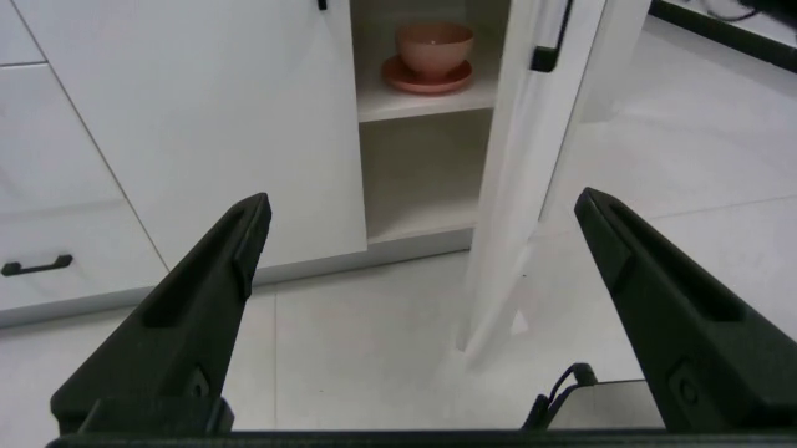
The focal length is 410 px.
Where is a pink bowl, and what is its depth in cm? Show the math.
Location: (432, 57)
Opposite edges: (397, 50), (470, 50)
Apparent size = 470 - 397 = 73 px
Real size: about 12.6 cm
Distance from the camera = focal length * real size / apparent size = 410 * 12.6 / 73 = 70.8 cm
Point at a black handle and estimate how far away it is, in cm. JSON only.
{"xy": [59, 265], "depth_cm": 68.2}
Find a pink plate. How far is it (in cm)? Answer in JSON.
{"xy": [400, 76], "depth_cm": 72.2}
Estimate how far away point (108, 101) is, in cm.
54.6
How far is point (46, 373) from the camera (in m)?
0.75
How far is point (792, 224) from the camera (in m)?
1.05
